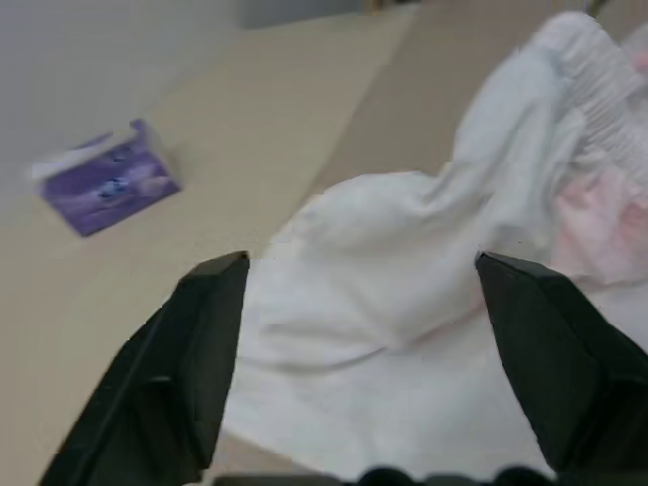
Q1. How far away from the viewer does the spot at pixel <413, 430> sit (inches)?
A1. In camera coordinates, the spot at pixel <413, 430> has a depth of 7 in.

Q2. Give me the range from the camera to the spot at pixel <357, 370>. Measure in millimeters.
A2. Along the camera's viewing axis, the spot at pixel <357, 370> is 217 mm out.

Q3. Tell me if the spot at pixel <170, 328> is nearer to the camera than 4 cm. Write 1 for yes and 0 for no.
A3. 0

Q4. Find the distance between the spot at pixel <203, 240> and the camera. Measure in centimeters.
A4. In this image, the depth of the spot at pixel <203, 240> is roughly 36 cm.

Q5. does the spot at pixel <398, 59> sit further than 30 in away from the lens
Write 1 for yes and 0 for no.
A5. 0

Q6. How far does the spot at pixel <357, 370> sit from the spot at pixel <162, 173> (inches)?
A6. The 3D distance between the spot at pixel <162, 173> and the spot at pixel <357, 370> comes to 12 in.

